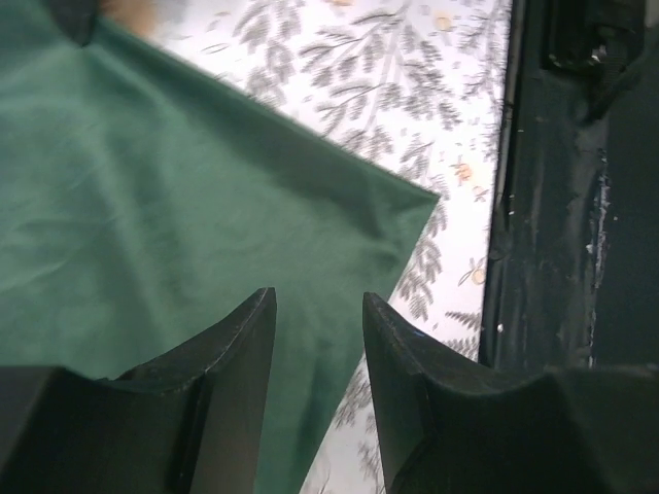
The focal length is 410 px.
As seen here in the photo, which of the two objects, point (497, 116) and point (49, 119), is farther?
point (497, 116)

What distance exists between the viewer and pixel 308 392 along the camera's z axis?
0.217m

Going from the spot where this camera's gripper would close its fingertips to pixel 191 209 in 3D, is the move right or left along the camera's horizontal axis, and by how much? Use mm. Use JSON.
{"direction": "left", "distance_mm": 67}

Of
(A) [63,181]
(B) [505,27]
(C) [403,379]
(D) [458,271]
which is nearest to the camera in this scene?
(C) [403,379]

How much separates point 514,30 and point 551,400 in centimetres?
29.6

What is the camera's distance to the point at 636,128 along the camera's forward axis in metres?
0.270

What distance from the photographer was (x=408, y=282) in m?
0.233

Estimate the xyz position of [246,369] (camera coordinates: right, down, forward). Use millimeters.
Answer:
(-17, 27, 93)

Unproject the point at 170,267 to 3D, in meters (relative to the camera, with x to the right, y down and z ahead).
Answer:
(-0.078, 0.008, 0.208)

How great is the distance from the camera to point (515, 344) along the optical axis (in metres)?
0.241

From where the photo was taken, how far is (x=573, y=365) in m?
0.246

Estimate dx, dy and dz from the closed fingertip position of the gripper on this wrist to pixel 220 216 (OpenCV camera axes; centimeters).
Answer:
(-5.3, -3.6, 6.7)

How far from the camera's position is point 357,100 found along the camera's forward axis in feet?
0.779

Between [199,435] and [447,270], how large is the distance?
20.2 centimetres

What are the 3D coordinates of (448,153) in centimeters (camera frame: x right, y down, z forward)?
(7.7, -5.9, 24.5)

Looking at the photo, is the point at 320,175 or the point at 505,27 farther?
the point at 505,27

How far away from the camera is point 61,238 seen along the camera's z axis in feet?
0.661

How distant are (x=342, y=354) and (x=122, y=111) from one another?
17.4cm

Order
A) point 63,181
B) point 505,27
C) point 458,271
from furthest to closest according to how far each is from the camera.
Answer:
point 505,27 → point 458,271 → point 63,181

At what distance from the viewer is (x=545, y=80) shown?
26.2 centimetres

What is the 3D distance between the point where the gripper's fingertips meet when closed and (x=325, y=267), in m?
0.076

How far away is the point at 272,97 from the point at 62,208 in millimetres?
125

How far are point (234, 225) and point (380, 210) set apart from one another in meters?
0.083

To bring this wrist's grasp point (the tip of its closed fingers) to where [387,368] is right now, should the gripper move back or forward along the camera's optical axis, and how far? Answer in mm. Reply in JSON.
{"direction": "back", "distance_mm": 58}

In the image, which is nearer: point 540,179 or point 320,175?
point 320,175

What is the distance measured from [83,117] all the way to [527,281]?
10.52 inches

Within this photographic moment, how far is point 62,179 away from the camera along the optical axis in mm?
204
